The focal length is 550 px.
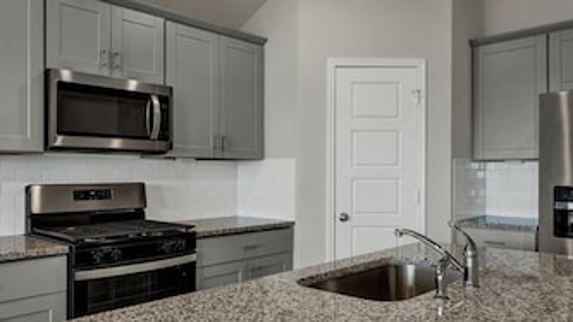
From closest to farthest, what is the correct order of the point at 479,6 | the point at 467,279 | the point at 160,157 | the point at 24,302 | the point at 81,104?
the point at 467,279 → the point at 24,302 → the point at 81,104 → the point at 160,157 → the point at 479,6

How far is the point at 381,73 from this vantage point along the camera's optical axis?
3.93m

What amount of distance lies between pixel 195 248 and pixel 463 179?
2.09 m

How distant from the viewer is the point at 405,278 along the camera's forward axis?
6.75 ft

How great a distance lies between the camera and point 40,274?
2.44m

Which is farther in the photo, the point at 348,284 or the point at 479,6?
the point at 479,6

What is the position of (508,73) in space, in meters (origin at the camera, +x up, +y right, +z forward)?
(0.61, 1.58, 4.01)

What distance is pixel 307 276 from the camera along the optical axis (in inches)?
69.4

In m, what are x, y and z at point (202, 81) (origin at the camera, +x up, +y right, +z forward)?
(0.52, -0.57, 3.69)

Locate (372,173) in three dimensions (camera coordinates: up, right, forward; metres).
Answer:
(-0.09, 0.60, 3.89)

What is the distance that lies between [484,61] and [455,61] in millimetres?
318

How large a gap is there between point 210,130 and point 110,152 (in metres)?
0.82

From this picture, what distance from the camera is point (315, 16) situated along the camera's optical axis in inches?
156

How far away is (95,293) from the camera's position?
2606 millimetres

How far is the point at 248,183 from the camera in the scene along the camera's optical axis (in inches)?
166

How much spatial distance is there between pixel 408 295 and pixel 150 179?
218cm

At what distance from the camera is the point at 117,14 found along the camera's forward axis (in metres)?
3.17

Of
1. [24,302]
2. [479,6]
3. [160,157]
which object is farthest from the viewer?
[479,6]

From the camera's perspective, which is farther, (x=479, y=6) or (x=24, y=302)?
(x=479, y=6)

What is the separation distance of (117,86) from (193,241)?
0.97m

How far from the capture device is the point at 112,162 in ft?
11.3

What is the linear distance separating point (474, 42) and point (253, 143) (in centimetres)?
178

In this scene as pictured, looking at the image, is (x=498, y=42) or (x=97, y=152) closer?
(x=97, y=152)
